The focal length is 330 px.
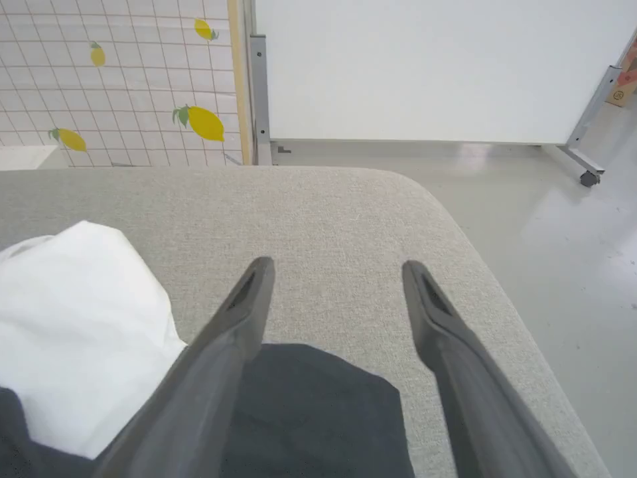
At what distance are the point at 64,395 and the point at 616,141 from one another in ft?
6.428

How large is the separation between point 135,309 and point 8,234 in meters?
0.154

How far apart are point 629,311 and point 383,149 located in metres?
0.789

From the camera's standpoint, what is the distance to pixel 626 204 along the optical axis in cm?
100.5

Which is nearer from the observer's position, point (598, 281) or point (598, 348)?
point (598, 348)

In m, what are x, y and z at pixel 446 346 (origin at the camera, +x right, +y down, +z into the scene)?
(0.030, 0.026, 0.077)

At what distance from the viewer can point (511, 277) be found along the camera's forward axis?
2.424 ft

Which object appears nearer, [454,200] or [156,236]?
[156,236]

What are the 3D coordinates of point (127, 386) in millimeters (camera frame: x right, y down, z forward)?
(-116, 90, 199)

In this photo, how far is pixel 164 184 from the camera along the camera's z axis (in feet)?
1.166

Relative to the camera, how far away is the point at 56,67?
0.671 metres

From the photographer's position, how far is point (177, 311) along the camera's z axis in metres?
0.241

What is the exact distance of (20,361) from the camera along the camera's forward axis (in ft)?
0.654

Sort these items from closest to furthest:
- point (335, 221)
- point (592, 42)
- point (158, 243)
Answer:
point (158, 243)
point (335, 221)
point (592, 42)

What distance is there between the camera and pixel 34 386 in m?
0.192

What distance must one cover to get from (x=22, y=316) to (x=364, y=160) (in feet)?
3.238

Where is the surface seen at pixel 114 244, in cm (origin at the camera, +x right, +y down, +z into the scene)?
(-15.5, 0.4, 25.0)

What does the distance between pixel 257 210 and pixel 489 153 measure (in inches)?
44.77

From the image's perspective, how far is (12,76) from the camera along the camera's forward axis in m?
0.672

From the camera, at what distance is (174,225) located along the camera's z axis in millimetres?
309

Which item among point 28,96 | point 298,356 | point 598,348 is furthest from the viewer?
point 28,96

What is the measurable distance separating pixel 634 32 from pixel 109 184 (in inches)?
53.65

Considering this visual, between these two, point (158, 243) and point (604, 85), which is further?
point (604, 85)
